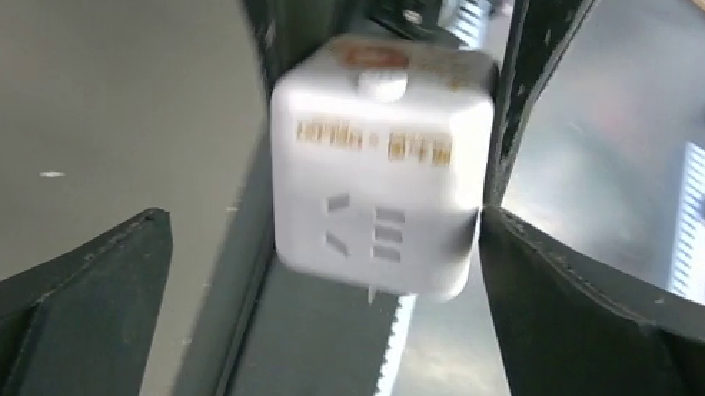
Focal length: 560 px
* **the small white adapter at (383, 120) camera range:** 13.4 centimeters
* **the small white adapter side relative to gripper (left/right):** right
